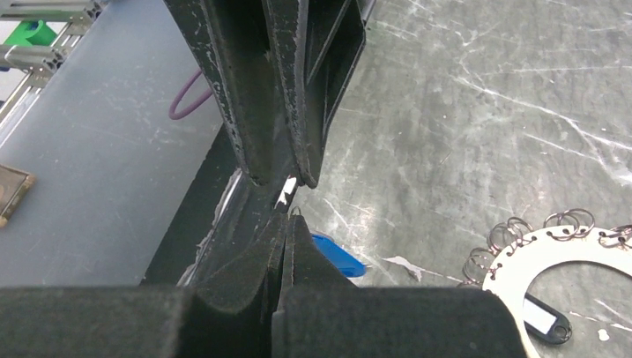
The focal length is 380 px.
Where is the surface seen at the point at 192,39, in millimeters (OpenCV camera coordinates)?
(-44, -50, 135)

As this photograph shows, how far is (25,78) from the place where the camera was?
644 millimetres

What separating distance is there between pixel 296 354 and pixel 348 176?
13.47 inches

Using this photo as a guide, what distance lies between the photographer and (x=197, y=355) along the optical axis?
37mm

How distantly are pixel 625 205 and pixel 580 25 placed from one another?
0.627 feet

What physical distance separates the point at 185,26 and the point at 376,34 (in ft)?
1.165

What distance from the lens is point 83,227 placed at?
435 millimetres

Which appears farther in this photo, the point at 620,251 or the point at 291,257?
the point at 620,251

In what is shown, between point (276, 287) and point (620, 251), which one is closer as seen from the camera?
point (276, 287)

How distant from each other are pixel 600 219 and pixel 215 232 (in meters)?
0.327

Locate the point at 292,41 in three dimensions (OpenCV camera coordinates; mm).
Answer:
(-8, -46, 128)

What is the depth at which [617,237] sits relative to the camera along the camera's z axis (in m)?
0.281

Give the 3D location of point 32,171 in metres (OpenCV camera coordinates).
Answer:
(-0.395, -0.010, 0.514)

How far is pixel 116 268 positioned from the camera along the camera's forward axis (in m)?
0.393

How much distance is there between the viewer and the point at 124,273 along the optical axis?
0.387m

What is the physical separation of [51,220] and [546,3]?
61.3cm

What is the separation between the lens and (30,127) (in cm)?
56.6

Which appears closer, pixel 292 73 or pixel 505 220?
pixel 292 73

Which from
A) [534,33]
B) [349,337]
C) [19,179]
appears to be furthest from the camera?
[19,179]

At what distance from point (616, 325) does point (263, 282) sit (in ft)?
0.939

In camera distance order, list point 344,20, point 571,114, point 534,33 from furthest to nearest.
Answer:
point 534,33, point 571,114, point 344,20

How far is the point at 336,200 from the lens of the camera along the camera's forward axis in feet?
1.189

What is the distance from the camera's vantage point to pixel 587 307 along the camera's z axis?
0.269m
